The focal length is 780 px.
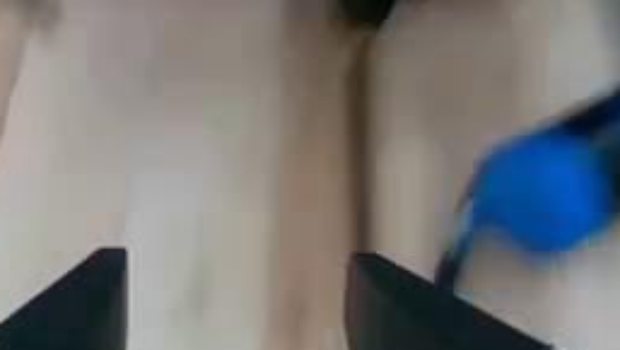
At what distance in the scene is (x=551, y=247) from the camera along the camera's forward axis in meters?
0.234

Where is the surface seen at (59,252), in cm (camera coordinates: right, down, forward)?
(-7.4, 2.3, 22.4)

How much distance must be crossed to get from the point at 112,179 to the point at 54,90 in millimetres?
40

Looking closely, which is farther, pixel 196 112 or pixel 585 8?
pixel 585 8

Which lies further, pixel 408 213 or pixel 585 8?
pixel 585 8

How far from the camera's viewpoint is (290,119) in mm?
259

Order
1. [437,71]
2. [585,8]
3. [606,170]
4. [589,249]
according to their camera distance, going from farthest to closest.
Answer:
[585,8], [437,71], [589,249], [606,170]

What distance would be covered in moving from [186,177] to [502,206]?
3.65 inches

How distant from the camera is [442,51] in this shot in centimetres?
28.3

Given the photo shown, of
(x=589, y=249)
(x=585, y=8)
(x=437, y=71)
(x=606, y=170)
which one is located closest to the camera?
(x=606, y=170)

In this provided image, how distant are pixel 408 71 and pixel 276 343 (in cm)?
10.8

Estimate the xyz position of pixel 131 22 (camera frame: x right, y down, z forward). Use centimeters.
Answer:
(-6.3, -5.4, 27.0)

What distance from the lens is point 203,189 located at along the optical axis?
0.242 metres

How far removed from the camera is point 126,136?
0.247 m

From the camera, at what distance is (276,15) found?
11.06 inches

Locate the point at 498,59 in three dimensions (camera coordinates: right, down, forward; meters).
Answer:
(0.063, -0.040, 0.284)

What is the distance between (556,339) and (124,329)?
0.166 meters

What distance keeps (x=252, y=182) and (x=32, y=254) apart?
7.0 cm

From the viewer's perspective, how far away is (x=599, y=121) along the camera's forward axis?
237mm

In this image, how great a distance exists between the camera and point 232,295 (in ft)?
0.742

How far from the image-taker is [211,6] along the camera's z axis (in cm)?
27.9

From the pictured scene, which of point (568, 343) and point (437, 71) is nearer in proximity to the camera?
point (568, 343)
